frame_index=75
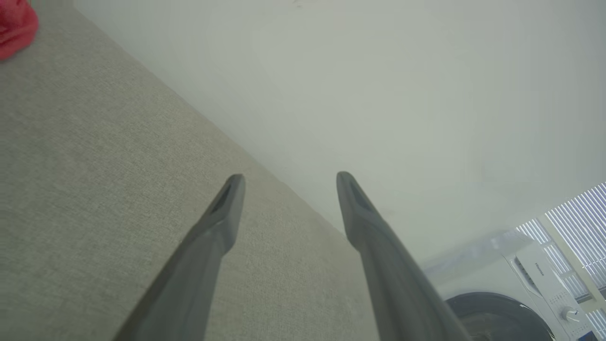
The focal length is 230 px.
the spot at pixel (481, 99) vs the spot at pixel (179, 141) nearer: The spot at pixel (179, 141).
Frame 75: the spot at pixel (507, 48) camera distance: 0.566 meters.
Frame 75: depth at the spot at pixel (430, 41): 0.544 meters.
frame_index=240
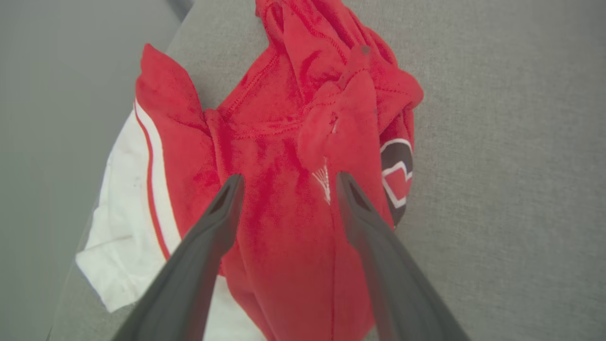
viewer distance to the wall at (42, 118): 0.339 meters.
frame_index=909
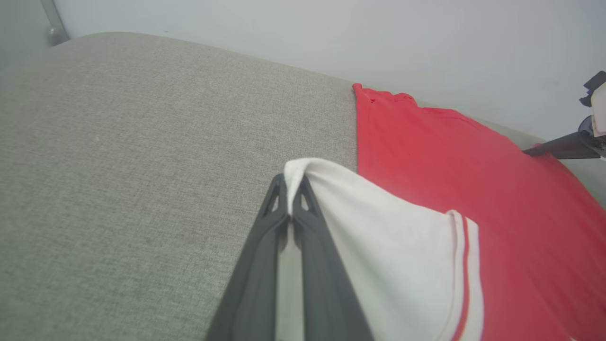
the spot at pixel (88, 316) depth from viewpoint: 0.117 meters.
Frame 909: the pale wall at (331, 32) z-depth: 0.487 meters.
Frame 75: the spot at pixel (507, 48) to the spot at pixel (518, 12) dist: 0.082 meters.
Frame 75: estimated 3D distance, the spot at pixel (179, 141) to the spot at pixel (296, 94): 0.343 meters.
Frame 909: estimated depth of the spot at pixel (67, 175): 0.161 meters.
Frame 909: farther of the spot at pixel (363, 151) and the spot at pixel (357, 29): The spot at pixel (357, 29).
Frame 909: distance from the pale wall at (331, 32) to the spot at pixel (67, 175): 0.493 meters.
